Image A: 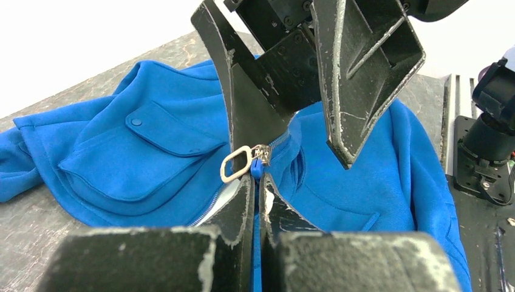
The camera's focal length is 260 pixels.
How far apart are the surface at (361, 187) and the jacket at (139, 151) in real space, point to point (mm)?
320 millimetres
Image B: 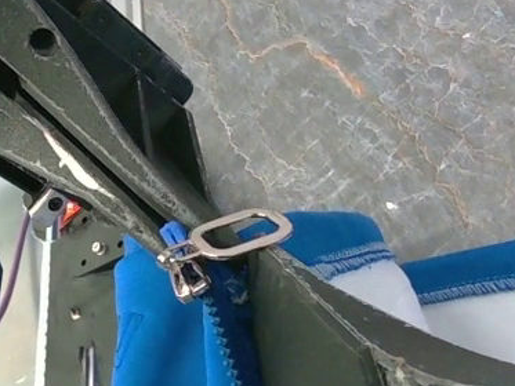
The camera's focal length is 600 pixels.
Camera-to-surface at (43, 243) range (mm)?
508 millimetres
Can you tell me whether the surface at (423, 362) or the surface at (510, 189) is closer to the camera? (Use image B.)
The surface at (423, 362)
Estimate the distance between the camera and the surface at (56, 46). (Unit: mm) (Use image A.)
525 millimetres
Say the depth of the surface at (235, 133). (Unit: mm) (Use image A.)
156 millimetres
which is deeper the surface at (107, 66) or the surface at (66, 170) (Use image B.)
The surface at (107, 66)
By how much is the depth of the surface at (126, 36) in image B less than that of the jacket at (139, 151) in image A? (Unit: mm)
193 millimetres
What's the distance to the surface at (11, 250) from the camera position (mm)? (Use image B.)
538 millimetres
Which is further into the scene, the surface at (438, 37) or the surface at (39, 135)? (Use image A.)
The surface at (438, 37)
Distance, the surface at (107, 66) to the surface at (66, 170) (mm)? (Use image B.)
51 millimetres
